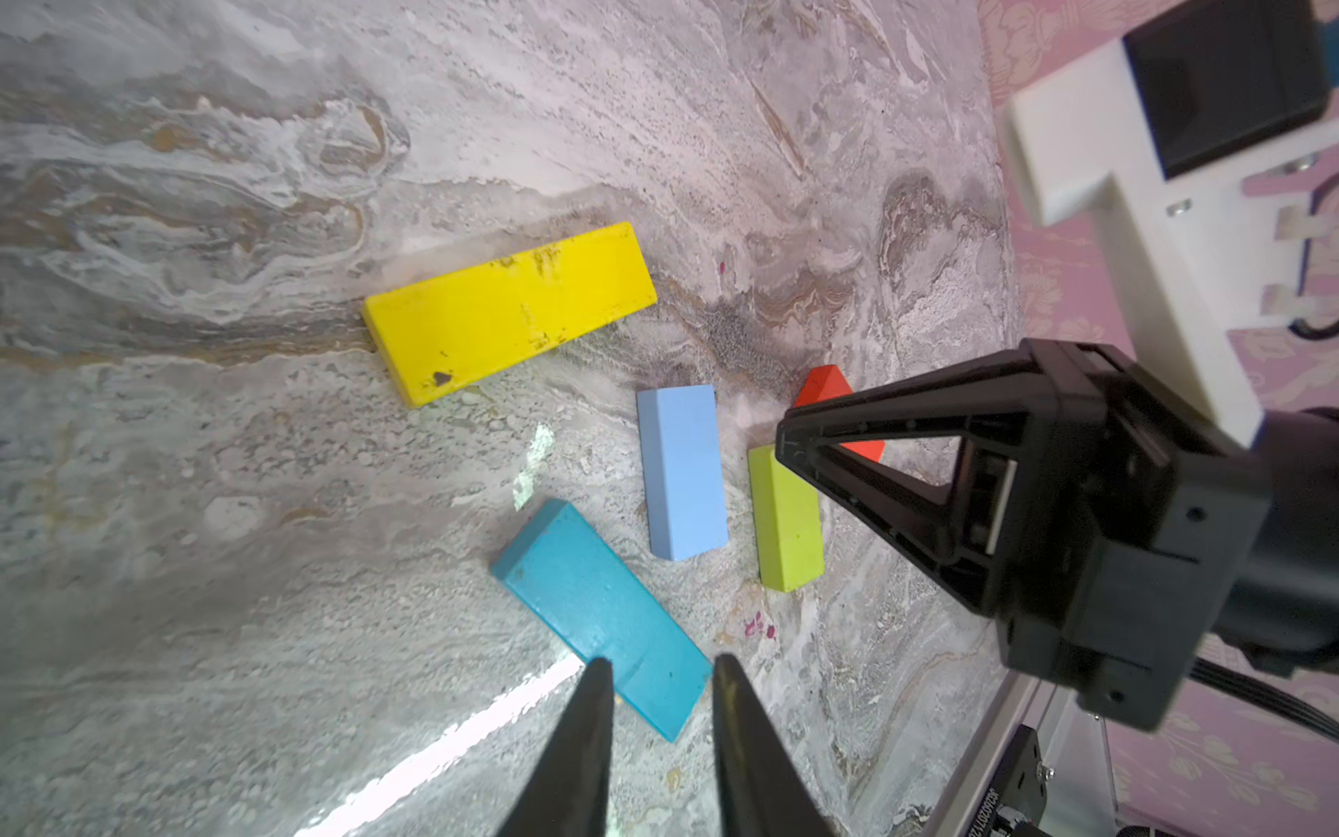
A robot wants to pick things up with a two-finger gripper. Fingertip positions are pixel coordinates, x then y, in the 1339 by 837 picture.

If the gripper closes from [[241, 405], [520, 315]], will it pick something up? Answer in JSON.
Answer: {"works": false, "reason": "finger_hits_object"}

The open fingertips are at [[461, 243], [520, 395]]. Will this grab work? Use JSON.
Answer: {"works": true}

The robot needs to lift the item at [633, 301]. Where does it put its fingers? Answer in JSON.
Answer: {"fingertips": [[490, 227], [556, 385]]}

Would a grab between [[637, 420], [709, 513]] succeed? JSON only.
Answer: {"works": false, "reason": "too_narrow"}

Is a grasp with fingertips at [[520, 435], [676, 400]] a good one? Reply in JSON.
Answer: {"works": false, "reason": "finger_hits_object"}

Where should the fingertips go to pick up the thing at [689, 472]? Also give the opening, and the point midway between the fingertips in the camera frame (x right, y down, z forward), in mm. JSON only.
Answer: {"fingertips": [[616, 386], [701, 566]], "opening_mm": 79, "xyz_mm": [-1, 26, 184]}

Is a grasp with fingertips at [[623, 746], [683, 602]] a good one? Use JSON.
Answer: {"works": true}

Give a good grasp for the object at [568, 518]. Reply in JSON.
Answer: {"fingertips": [[540, 668], [630, 542]]}

